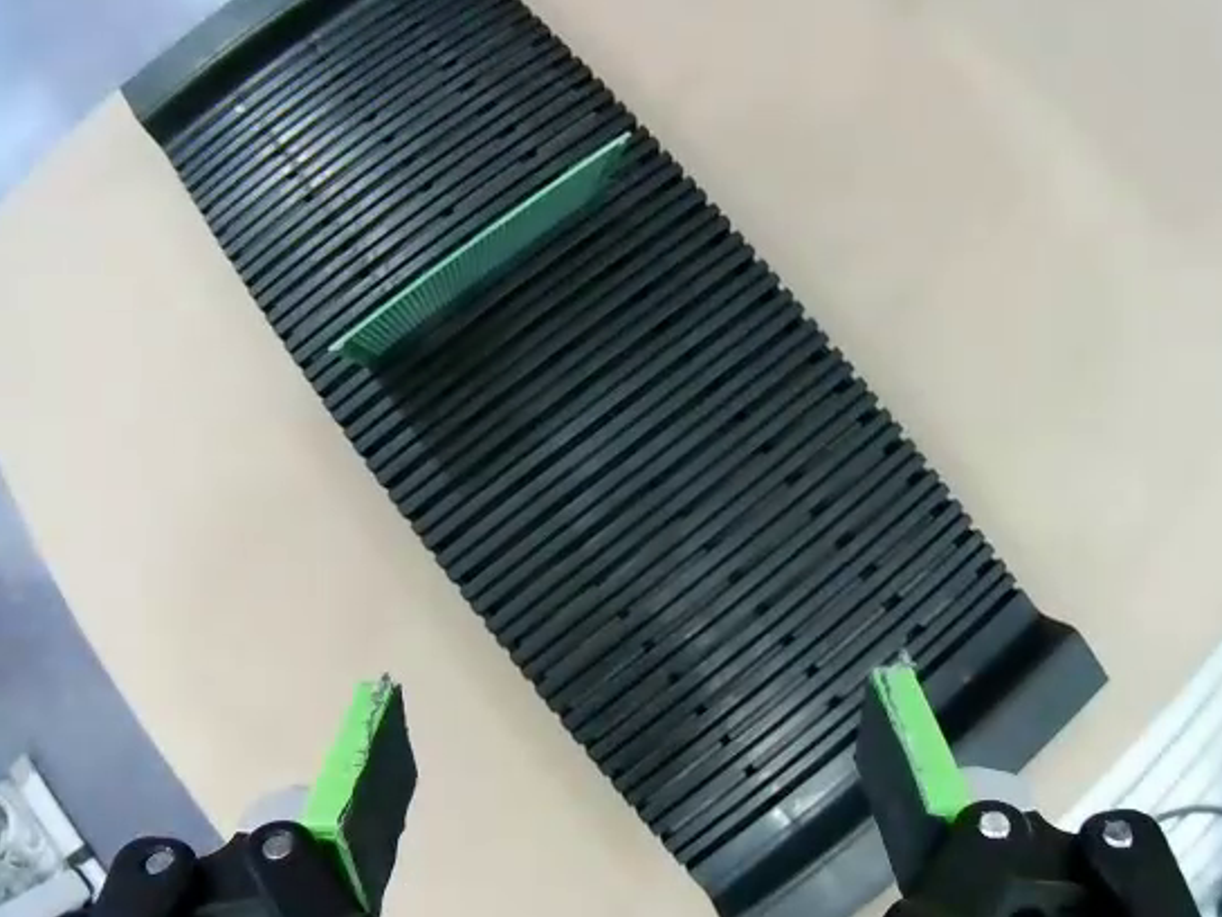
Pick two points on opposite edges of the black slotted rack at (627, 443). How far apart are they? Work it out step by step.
True size ~ 17.7 cm
Edge pixels: (429, 548), (768, 270)
Size in pixels = sqrt((768 - 429)**2 + (548 - 270)**2) = 438 px
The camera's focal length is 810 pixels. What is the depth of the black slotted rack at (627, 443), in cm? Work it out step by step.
Distance = focal length * true size / size in pixels = 810 * 17.7 / 438 = 32.7 cm
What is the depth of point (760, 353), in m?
0.326
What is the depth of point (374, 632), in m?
0.316
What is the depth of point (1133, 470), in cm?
34.3
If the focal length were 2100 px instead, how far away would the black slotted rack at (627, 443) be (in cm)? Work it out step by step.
Distance = focal length * true size / size in pixels = 2100 * 17.7 / 438 = 84.9 cm
